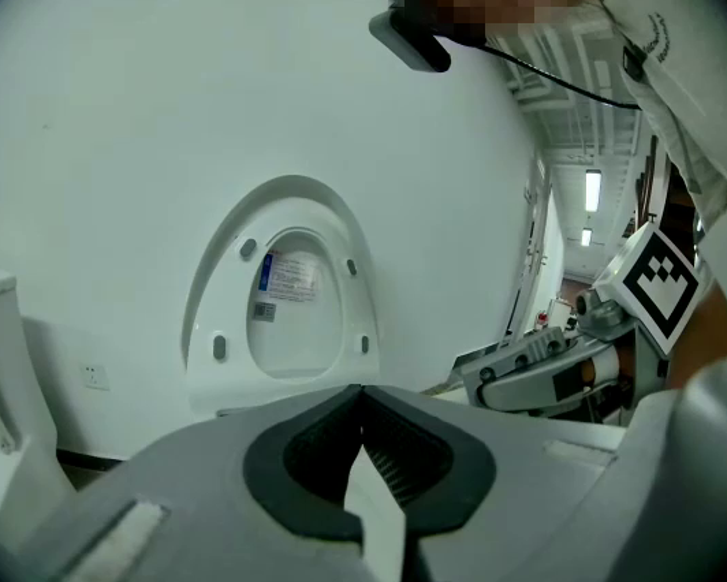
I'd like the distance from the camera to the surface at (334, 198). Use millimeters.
The depth is 468 mm.
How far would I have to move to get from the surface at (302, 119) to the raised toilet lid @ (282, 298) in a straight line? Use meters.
They're about 0.457 m apart.
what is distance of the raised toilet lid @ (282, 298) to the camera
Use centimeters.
43.3 cm.
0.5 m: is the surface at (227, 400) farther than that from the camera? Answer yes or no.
no
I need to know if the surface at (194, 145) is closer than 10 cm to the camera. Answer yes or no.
no
